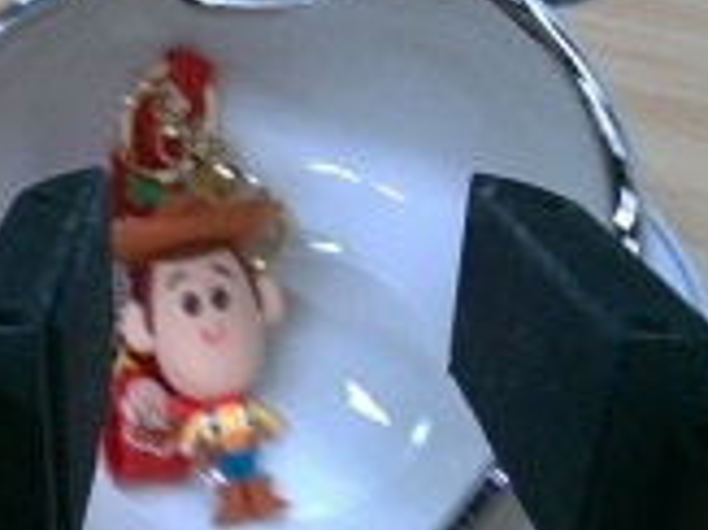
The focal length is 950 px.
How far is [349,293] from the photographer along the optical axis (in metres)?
0.230

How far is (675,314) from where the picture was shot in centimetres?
8.3

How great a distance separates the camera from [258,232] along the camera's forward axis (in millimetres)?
214

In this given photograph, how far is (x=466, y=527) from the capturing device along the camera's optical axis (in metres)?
0.143

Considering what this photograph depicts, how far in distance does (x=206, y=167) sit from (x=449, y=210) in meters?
0.058

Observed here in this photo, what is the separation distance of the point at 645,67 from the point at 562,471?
23.0 centimetres

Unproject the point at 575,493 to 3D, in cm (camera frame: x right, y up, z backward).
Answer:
(1.8, -1.9, -8.5)

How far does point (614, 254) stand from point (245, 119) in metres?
0.150

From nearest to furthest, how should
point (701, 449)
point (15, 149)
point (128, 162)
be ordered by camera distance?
point (701, 449)
point (15, 149)
point (128, 162)

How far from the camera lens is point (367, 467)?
21.1cm

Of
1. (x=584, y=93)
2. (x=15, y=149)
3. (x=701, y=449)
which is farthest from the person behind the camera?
(x=15, y=149)

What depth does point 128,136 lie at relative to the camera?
0.699 ft

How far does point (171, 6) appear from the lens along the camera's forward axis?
20.0 cm

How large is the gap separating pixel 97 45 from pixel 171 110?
0.027m

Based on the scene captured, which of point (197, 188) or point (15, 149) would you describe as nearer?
point (15, 149)

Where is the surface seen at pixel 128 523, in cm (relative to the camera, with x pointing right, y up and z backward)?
(-4.7, -5.4, -19.3)

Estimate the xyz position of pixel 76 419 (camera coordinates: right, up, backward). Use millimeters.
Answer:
(-25, -14, -82)

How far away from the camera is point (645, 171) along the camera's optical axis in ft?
0.892

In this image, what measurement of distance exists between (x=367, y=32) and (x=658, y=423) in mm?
138

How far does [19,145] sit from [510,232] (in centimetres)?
13.0

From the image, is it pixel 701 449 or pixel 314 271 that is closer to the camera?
pixel 701 449

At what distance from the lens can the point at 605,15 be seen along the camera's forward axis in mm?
306
